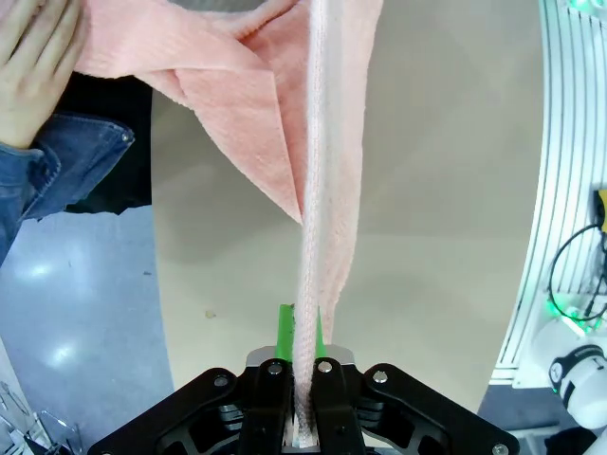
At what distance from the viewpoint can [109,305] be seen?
171.9cm

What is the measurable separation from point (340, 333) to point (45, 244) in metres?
2.069

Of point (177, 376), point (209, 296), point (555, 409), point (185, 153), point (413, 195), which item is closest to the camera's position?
point (413, 195)

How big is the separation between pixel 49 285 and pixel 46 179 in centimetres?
205.6

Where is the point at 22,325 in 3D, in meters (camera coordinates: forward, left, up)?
(2.045, 2.270, -0.752)

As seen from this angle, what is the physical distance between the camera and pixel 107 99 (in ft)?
1.327

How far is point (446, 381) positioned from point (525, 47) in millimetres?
543

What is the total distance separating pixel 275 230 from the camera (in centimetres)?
50.2

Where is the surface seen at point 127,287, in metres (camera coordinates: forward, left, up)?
(1.652, 0.930, -0.292)

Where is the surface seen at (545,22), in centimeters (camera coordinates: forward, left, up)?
(44.8, -46.8, 40.5)

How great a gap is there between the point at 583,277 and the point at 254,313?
0.675 meters

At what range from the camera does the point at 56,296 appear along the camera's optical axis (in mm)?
1825

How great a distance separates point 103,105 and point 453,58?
1.596 ft

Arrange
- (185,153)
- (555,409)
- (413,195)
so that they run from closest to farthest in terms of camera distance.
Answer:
(413,195), (185,153), (555,409)

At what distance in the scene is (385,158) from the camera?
1.471 feet

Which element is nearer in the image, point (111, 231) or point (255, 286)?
point (255, 286)

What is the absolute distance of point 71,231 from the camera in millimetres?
1656

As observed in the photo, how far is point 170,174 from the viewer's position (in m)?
0.513

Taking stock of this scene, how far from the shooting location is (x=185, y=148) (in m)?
0.498

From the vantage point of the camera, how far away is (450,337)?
493 millimetres

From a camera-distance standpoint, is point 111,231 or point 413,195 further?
point 111,231

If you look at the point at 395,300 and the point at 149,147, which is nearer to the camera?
the point at 395,300

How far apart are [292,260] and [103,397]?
2.345m
